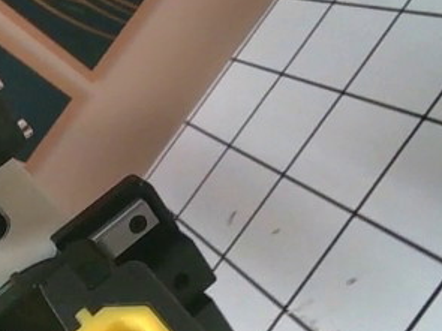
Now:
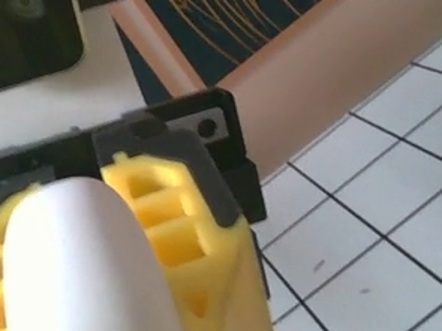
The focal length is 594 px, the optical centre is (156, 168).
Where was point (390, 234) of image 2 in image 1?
[287, 170]
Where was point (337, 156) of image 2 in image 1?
[228, 105]
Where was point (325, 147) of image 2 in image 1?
[216, 98]
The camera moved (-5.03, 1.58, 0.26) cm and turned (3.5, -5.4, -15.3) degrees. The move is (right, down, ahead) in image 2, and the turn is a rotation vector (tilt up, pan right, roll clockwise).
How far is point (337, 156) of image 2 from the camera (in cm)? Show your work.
Match in image 1: (228, 105)
Lens distortion: small
Corrected for the turn = (228, 105) rotated by (-3.5, 5.4, 15.3) degrees = (294, 169)
Disparity in x = 294 - 337 = -43 px
Pixels from centre = 294 - 156 = 138 px
Depth = (focal length · move right - pixels from centre · move ahead) / disparity = (594 · (-5.03) - 138 · 0.26) / (-43) = (-2987.82 - 35.88) / (-43) = -3023.7 / (-43) = 70.3 cm
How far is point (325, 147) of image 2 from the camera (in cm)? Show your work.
Match in image 1: (216, 98)
Lens distortion: small
Corrected for the turn = (216, 98) rotated by (-3.5, 5.4, 15.3) degrees = (284, 159)
Disparity in x = 284 - 325 = -41 px
Pixels from centre = 284 - 156 = 128 px
Depth = (focal length · move right - pixels from centre · move ahead) / disparity = (594 · (-5.03) - 128 · 0.26) / (-41) = (-2987.82 - 33.28) / (-41) = -3021.1 / (-41) = 73.7 cm
